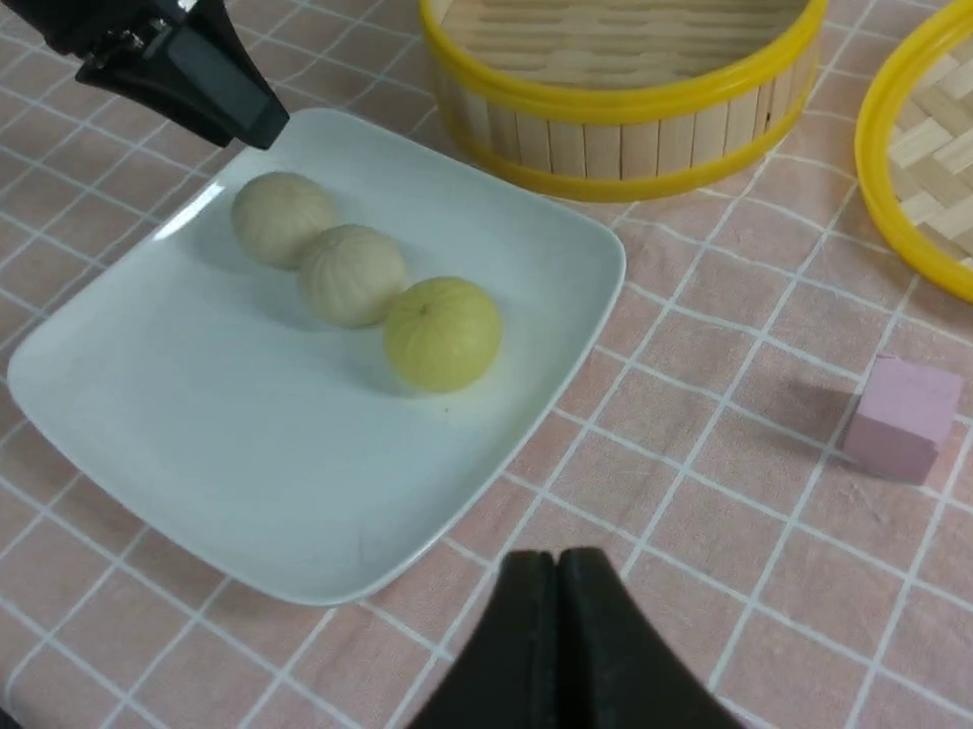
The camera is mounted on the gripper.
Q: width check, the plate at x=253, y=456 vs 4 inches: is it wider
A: Yes
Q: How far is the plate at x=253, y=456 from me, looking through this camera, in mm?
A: 422 millimetres
